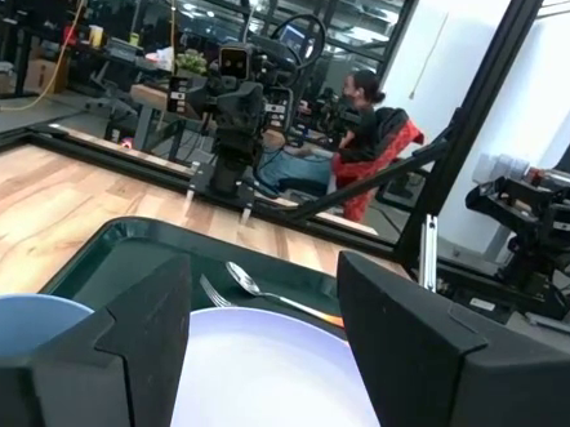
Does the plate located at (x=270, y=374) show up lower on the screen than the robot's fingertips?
Yes
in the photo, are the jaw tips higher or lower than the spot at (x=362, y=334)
Higher
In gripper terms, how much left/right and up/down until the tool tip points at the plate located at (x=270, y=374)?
Right: 1.2 inches; down: 8.5 inches
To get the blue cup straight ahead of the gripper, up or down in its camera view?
Down
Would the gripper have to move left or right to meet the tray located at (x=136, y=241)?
Left
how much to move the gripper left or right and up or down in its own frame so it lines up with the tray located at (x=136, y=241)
Left: 4.9 inches; down: 6.9 inches
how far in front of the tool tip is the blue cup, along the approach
About 2.7 inches
